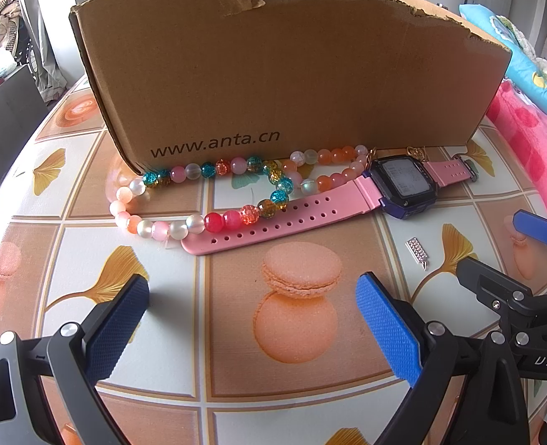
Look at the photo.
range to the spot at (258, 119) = 13.4 centimetres.
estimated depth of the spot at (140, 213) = 14.0 centimetres.
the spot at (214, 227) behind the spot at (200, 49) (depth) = 3.7 centimetres.
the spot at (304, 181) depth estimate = 15.2 centimetres.
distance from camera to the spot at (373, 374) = 9.9 centimetres.
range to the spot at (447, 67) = 11.3 centimetres.
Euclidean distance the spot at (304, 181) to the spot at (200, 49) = 9.4 centimetres.
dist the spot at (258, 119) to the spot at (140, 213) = 9.0 centimetres.
